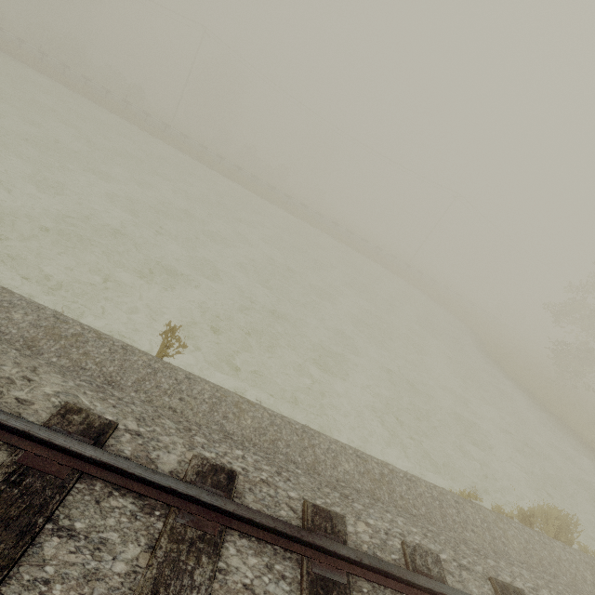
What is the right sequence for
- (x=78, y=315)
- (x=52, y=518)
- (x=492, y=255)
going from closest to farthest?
(x=52, y=518)
(x=78, y=315)
(x=492, y=255)

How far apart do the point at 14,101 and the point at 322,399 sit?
71.1ft

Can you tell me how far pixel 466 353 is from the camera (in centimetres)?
1773

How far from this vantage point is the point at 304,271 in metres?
16.3

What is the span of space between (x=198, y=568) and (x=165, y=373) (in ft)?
7.91

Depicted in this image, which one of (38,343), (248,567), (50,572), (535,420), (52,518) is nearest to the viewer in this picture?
(50,572)

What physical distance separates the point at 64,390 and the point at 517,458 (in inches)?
491

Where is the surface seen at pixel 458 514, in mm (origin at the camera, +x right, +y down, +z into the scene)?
(2652, 3569, 4891)

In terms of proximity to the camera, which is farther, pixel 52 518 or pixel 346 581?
pixel 346 581

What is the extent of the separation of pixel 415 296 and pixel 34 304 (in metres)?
26.7

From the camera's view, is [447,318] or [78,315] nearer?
[78,315]

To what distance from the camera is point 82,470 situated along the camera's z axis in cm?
262

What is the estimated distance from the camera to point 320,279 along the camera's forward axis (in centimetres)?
1639

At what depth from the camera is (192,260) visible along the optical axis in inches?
418

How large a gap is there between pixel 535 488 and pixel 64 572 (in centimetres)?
1149

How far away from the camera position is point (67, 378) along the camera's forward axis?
3.37 meters

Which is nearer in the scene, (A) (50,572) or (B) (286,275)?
(A) (50,572)

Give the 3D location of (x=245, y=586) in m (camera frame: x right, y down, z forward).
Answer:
(-0.45, 2.51, 2.59)

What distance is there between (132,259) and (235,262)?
176 inches

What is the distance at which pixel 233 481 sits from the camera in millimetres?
3246

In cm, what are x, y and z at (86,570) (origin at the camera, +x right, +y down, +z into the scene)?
(-155, 201, 219)

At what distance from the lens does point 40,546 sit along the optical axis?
218 cm

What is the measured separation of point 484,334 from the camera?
80.7 ft
